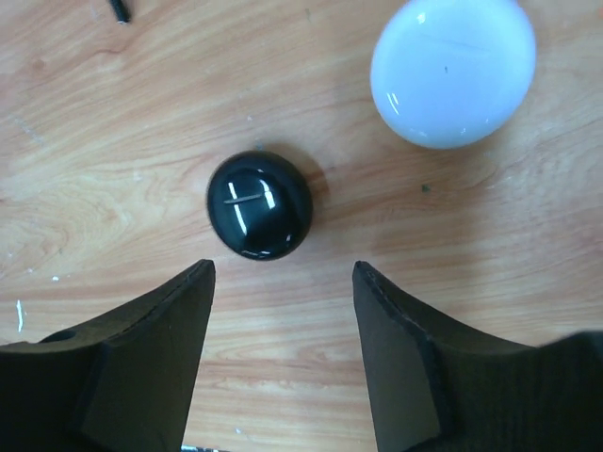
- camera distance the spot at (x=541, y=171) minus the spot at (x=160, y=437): 3 centimeters
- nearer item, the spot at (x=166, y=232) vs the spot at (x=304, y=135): The spot at (x=304, y=135)
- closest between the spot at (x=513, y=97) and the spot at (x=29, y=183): The spot at (x=513, y=97)
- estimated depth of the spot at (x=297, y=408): 21 centimeters
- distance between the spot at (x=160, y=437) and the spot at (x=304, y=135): 12 centimeters
